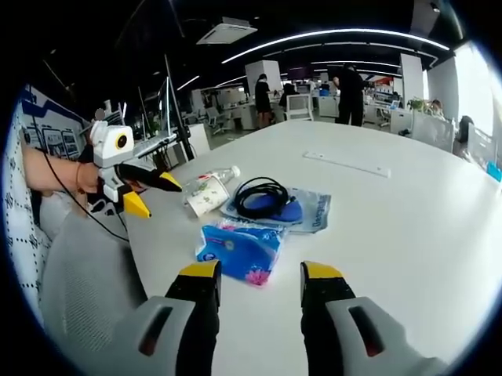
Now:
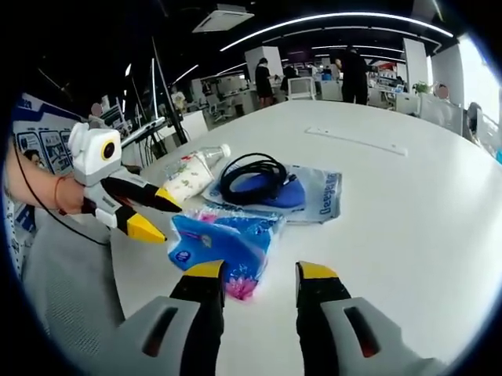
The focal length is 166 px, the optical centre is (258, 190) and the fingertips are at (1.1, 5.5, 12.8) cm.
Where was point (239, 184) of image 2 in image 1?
[250, 202]
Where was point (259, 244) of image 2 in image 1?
[271, 246]
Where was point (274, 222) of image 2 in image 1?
[280, 232]
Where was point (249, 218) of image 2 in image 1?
[261, 229]
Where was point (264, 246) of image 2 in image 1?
[275, 247]
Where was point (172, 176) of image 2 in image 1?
[195, 193]
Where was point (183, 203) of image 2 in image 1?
[203, 215]
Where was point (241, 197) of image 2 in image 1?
[253, 213]
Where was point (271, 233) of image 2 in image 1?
[278, 238]
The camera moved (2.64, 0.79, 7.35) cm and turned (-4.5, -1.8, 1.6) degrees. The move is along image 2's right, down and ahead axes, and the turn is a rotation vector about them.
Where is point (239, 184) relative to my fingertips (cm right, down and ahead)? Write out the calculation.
Match in image 1: (250, 202)
Lens distortion: small
Without the rotation = (250, 202) rotated by (4.5, 1.8, -1.6) degrees = (255, 189)
Parallax in x = 255 − 239 = 16 px
Pixels from centre = 255 − 258 = -3 px
Depth = (focal length × move right − pixels from centre × move ahead) ÷ parallax = (166 × 2.64 − (-3) × 7.35) ÷ 16 = (438.24 − (-22.05)) ÷ 16 = 460.29 ÷ 16 = 28.8 cm
Right of the camera = (x − centre x) × depth ÷ focal length = (239 − 258) × 28.8 ÷ 166 = -3.3 cm
Down from the camera = (y − centre y) × depth ÷ focal length = (184 − 190) × 28.8 ÷ 166 = -1.0 cm
Offset = (right, down, depth) − fingertips = (-3.3, -1.0, 28.8) − (1.1, 5.5, 12.8) = (-4.4, -6.5, 16.0) cm
Between the fingers? no
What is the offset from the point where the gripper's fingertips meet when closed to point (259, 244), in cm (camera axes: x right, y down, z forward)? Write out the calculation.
Match in image 1: (271, 246)
Lens distortion: too large to triangulate
Depth by eye ≈ 15.3 cm
Right of the camera ≈ 0.1 cm
Down from the camera ≈ 5.2 cm
Offset = (right, down, depth) − fingertips = (0.1, 5.2, 15.3) − (1.1, 5.5, 12.8) = (-1.0, -0.3, 2.5) cm
Between the fingers? no
